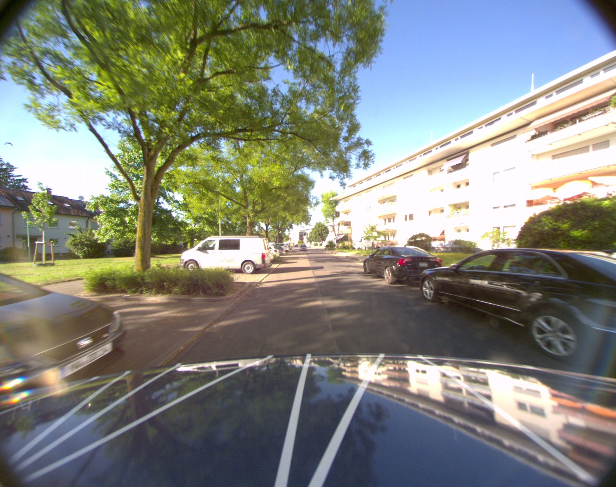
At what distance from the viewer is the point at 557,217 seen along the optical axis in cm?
777

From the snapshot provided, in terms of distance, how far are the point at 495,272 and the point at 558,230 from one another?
6.68 meters

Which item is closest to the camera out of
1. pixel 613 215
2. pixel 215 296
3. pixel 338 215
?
pixel 215 296

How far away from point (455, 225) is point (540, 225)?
20.5 meters

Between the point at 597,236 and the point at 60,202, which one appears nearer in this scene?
the point at 597,236

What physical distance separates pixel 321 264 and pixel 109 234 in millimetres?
23352

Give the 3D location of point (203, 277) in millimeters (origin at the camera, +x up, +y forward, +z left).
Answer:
(-1065, 7251, 3535)

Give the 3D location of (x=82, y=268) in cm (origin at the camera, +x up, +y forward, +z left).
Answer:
(-143, 1372, 1436)

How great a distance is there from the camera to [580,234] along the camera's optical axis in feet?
23.1

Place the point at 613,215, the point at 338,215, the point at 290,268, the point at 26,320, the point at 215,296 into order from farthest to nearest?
the point at 338,215 > the point at 290,268 > the point at 613,215 > the point at 215,296 > the point at 26,320

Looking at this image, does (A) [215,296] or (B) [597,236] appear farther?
(B) [597,236]

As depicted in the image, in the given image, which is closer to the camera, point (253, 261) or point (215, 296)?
point (215, 296)

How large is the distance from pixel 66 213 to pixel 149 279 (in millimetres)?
39628

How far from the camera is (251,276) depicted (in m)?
11.2

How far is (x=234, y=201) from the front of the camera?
16.8m

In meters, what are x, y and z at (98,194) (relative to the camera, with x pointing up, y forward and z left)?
(4.81, 20.45, 19.88)

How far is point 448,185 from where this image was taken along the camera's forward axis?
2641cm

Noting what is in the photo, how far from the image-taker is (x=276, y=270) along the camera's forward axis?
46.9 feet

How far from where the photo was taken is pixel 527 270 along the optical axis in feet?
15.4

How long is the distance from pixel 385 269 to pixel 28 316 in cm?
845

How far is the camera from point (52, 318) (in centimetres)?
252

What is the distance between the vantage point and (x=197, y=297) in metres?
6.37

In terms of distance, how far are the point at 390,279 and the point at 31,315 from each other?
8101 millimetres
